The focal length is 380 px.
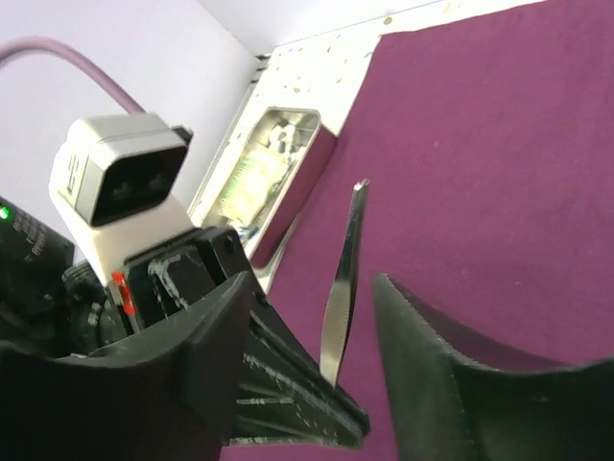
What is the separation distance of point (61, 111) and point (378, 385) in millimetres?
630

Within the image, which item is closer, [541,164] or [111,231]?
[111,231]

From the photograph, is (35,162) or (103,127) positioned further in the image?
(35,162)

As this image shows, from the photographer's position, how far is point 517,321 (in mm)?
285

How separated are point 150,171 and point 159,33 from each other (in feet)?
2.153

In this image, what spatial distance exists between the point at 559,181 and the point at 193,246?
0.288m

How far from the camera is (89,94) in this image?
0.621 meters

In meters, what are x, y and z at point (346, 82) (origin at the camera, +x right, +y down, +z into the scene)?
(0.046, -0.223, 0.543)

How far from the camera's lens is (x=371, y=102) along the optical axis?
488 mm

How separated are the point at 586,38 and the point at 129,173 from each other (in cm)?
39.5

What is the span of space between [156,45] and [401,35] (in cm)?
44.5

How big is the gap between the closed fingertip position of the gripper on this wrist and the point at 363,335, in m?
0.235

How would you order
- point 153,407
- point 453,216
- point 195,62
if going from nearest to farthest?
point 153,407 → point 453,216 → point 195,62

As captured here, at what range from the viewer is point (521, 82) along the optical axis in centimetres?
35.9

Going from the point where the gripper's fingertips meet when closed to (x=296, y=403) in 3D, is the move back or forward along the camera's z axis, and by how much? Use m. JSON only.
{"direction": "forward", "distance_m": 0.025}

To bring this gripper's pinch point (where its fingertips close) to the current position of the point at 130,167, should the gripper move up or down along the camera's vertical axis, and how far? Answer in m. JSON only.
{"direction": "up", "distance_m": 0.045}

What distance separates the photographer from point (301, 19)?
638mm

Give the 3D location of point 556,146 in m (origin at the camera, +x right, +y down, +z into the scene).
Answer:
(0.204, -0.076, 0.315)

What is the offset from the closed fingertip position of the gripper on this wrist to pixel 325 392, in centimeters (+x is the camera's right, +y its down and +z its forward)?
(0.7, 5.5, 2.7)

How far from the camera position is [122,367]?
53 mm

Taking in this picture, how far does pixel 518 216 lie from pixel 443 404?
289mm

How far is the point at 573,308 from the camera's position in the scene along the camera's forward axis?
0.869 ft

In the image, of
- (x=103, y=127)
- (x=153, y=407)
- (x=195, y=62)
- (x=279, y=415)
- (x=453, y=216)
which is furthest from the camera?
(x=195, y=62)

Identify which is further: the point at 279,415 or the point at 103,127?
the point at 279,415

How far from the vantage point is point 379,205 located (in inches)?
16.36

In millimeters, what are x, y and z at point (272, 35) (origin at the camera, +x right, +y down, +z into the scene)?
(-80, -383, 713)

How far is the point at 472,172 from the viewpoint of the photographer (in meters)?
0.357
